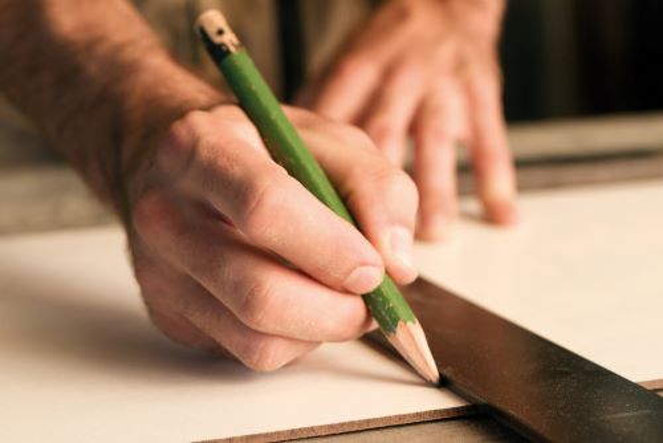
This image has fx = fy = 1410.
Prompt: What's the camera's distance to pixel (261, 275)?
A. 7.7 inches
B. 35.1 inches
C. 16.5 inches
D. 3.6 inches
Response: C

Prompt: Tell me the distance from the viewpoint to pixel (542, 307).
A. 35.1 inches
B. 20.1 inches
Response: B

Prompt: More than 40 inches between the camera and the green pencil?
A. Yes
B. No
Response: B

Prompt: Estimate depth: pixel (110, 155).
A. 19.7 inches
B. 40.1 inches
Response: A

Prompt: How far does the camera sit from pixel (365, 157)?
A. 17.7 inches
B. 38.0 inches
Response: A

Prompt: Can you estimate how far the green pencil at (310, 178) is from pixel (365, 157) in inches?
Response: 1.0 inches.

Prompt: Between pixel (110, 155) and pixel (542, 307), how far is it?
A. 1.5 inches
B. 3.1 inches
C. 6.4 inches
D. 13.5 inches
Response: C

